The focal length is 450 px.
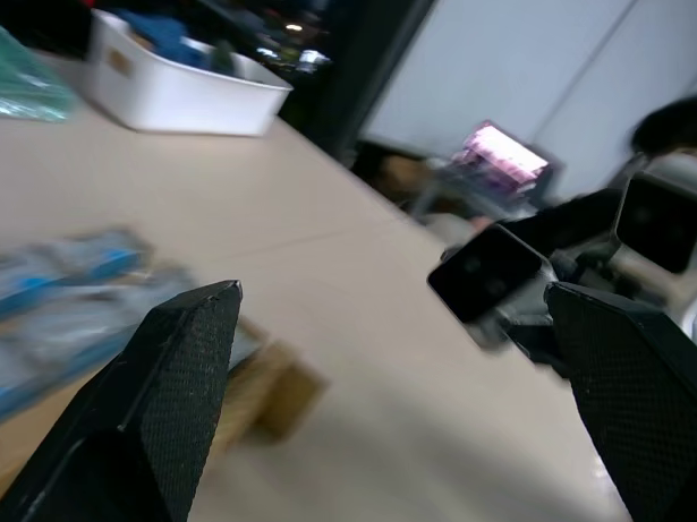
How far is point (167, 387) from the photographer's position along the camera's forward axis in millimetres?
65

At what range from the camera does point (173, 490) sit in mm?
66

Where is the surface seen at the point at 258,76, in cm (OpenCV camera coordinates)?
(-13.9, -28.7, 69.4)

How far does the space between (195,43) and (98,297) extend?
1.615ft

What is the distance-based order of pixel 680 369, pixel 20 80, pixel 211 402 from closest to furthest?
pixel 680 369
pixel 211 402
pixel 20 80

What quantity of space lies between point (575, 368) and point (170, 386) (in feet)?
0.247

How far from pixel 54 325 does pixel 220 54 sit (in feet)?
1.754

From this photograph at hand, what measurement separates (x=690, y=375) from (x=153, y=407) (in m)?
0.075

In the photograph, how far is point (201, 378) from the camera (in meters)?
0.078

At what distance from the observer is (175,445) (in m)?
0.067

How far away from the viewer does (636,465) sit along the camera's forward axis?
69 millimetres

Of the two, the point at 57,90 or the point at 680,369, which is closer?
the point at 680,369

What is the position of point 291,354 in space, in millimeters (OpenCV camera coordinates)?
(-33, 56, 266)

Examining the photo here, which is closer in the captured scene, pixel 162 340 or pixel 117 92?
pixel 162 340

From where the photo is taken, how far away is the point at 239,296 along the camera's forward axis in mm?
104

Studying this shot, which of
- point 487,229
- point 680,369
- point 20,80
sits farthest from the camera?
point 20,80

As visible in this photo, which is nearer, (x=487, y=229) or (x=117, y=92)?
(x=487, y=229)

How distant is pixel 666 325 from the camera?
0.234 ft

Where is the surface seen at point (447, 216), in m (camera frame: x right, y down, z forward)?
(0.176, -0.079, 0.798)

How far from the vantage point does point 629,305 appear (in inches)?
3.08

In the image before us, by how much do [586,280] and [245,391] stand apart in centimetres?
18.2

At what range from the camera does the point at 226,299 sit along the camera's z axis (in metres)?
0.091

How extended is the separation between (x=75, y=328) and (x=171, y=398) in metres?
0.155
